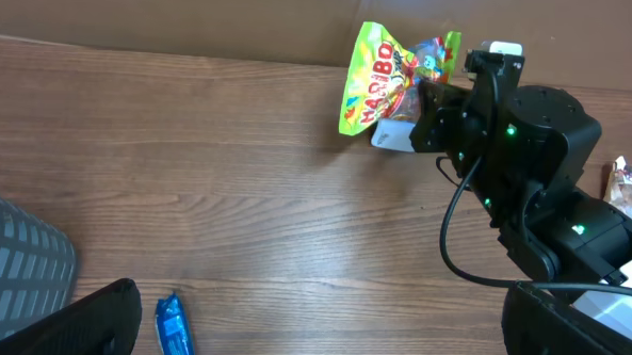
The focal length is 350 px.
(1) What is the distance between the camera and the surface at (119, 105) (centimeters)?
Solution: It's roughly 56.1 cm from the lens.
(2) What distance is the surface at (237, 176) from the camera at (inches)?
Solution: The surface at (237, 176) sits about 21.6 in away.
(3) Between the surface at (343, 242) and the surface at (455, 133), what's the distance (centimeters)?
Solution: Approximately 24.7 cm.
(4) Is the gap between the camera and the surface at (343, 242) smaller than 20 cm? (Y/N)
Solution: N
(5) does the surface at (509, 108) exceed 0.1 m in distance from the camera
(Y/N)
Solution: Y
